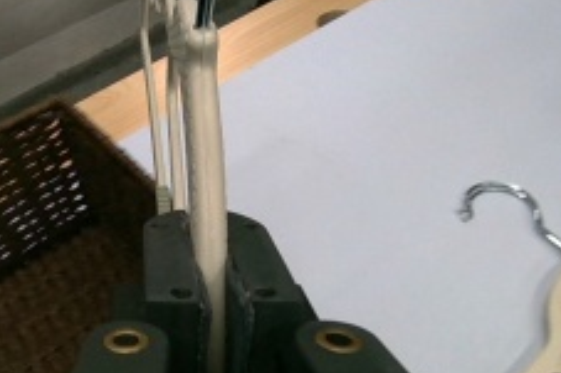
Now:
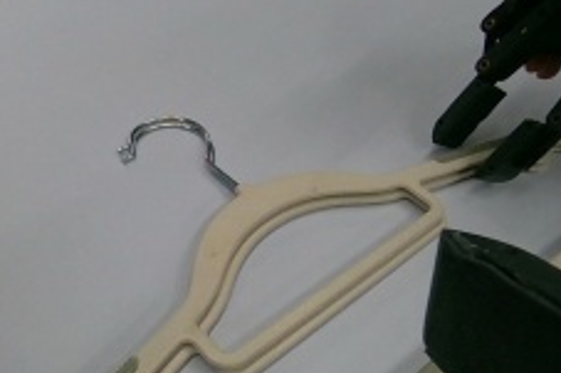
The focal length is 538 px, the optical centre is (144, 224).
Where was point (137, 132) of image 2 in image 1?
[471, 192]
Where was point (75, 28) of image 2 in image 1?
[390, 91]
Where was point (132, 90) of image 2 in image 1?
[455, 153]
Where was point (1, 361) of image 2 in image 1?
[411, 371]
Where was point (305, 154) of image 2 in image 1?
out of view
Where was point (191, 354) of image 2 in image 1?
out of view
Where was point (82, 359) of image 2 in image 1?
out of view
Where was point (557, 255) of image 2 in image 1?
out of view
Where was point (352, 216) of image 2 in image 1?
out of view
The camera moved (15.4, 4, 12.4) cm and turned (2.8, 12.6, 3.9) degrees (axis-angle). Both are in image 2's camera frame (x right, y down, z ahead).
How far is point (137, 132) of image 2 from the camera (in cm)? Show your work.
In image 1: (471, 192)
Lens distortion: small
Corrected for the turn = (471, 192) rotated by (-2.8, -12.6, -3.9) degrees = (324, 204)
Disparity in x = 324 - 137 = 187 px
Pixels from centre = 324 - 144 = 180 px
Depth = (focal length * move right - pixels from centre * move ahead) / disparity = (538 * 15.4 - 180 * 12.4) / 187 = (8285.2 - 2232) / 187 = 6053.2 / 187 = 32.4 cm
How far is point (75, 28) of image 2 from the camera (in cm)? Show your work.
In image 1: (390, 91)
Lens distortion: small
Corrected for the turn = (390, 91) rotated by (-2.8, -12.6, -3.9) degrees = (249, 115)
Disparity in x = 249 - 75 = 174 px
Pixels from centre = 249 - 144 = 105 px
Depth = (focal length * move right - pixels from centre * move ahead) / disparity = (538 * 15.4 - 105 * 12.4) / 174 = (8285.2 - 1302) / 174 = 6983.2 / 174 = 40.1 cm
